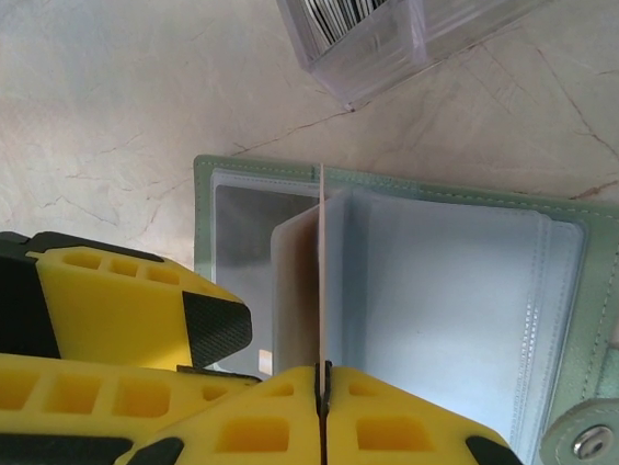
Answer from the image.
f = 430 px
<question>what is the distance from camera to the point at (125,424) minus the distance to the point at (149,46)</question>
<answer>Just about -12.7 centimeters.</answer>
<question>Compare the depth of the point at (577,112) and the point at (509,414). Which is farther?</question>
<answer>My answer is the point at (509,414).</answer>
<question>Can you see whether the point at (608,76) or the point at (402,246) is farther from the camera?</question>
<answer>It's the point at (402,246).</answer>
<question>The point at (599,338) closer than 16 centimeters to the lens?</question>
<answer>Yes</answer>
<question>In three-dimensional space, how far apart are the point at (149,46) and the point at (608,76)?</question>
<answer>Close to 18.6 centimeters.</answer>
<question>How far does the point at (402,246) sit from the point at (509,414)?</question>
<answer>About 6.4 centimeters apart.</answer>
